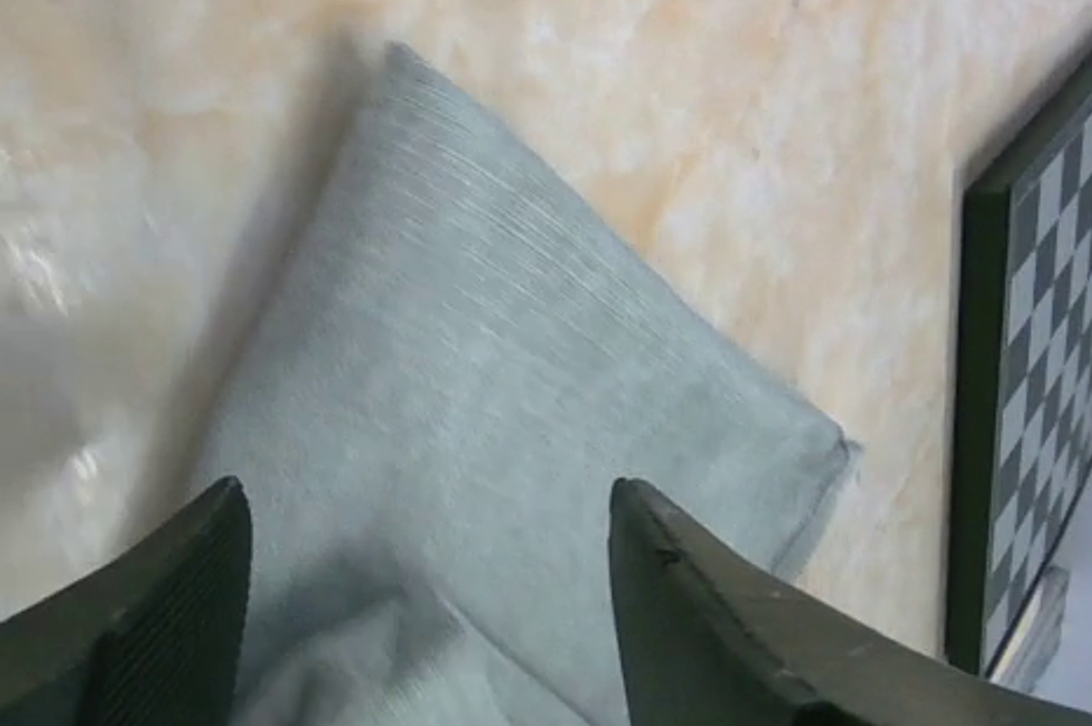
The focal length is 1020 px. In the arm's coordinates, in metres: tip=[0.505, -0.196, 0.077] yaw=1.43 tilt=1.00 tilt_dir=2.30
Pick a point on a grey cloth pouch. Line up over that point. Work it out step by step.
Grey cloth pouch: at (479, 368)
Going straight down, the gripper lands at: (261, 455)
Error right in the image ≈ 0.053 m
Error up in the image ≈ 0.011 m
Image right, in the arm's axes = (cos(yaw), sin(yaw)) = (cos(1.43), sin(1.43)) = (0.140, 0.990)
Image up, in the arm's axes = (-sin(yaw), cos(yaw)) = (-0.990, 0.140)
Move = error right * image right + error up * image up = 0.053 * (0.140, 0.990) + 0.011 * (-0.990, 0.140) = (-0.003, 0.054) m
Target = tip + move = (0.505, -0.196) + (-0.003, 0.054) = (0.502, -0.142) m
Distance to move = sqrt((-0.003)^2 + 0.054^2) = 0.054 m
Lined up before moving (within 0.02 m)? 0.054 >= 0.02, so no
